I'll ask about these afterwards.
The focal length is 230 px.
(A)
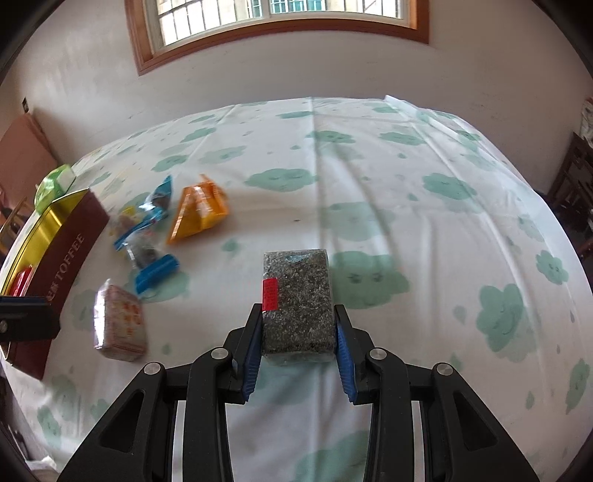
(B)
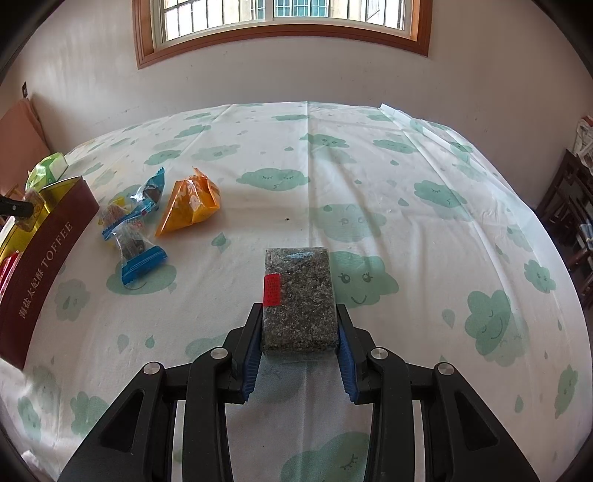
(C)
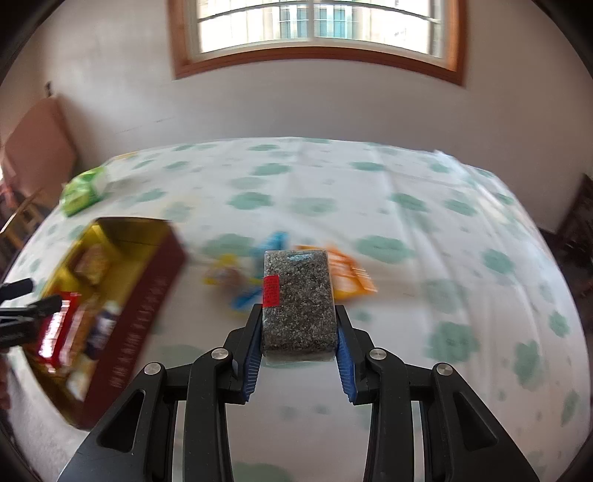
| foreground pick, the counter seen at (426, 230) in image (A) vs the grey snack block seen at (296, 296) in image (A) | grey snack block |
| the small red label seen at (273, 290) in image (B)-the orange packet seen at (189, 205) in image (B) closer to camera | small red label |
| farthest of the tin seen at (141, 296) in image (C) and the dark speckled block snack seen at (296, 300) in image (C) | tin |
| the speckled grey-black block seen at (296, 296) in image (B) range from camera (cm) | 10.8 |
